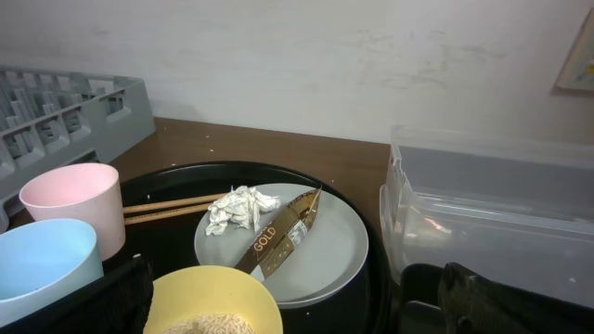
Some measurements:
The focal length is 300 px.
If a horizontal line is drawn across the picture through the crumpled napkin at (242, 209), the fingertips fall below it.
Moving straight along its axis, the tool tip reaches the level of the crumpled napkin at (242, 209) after 251 mm.
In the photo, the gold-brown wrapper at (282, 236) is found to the left of the gripper.
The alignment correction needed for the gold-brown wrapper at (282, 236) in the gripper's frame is 14 mm left and 135 mm down.
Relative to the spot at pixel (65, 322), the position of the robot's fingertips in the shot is higher.
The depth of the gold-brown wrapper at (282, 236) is 328 mm.
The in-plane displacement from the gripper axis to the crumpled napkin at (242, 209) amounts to 67 mm left and 136 mm down.
